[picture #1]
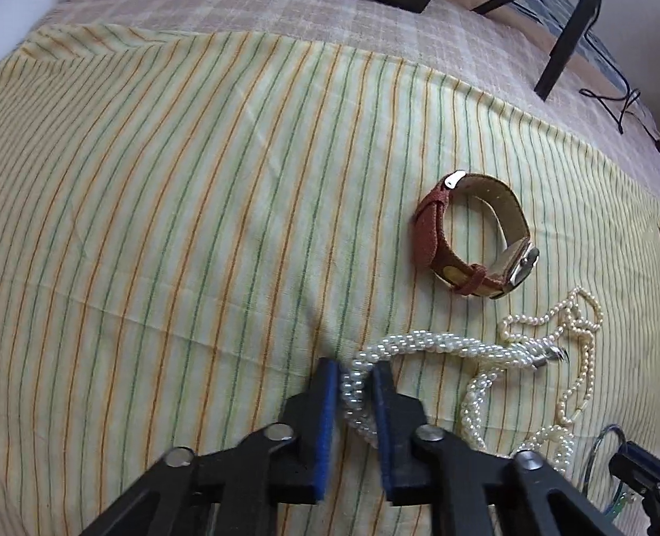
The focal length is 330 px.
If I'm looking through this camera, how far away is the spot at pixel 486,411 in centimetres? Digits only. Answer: 12.1
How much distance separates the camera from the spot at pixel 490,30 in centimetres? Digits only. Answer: 23.6
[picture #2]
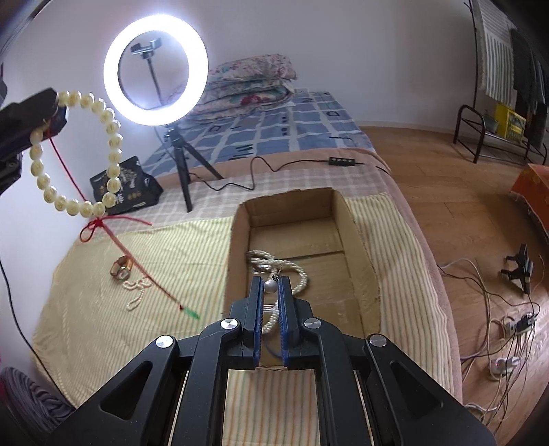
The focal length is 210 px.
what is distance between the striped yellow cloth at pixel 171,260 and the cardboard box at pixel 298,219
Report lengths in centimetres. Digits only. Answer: 25.4
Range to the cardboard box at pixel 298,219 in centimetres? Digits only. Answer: 37.2
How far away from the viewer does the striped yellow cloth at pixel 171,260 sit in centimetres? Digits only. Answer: 37.5
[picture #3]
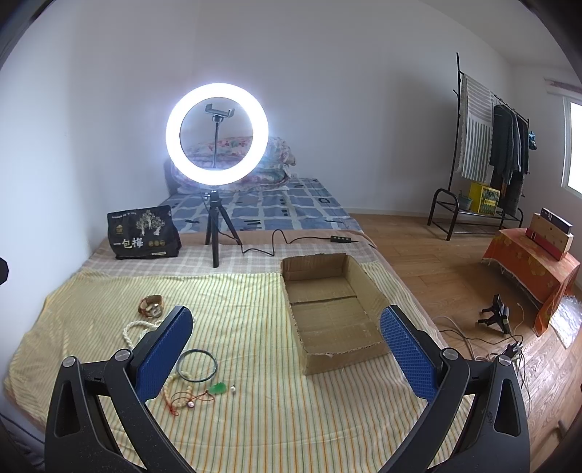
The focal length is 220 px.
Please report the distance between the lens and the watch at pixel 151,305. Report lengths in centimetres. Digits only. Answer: 41.8
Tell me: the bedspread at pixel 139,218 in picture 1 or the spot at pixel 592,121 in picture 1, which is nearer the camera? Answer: bedspread at pixel 139,218 in picture 1
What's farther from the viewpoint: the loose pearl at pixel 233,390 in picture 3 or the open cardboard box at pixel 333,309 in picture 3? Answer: open cardboard box
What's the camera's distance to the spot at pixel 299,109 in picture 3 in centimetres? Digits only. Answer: 151.1
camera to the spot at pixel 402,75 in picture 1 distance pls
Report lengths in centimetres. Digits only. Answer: 16.8
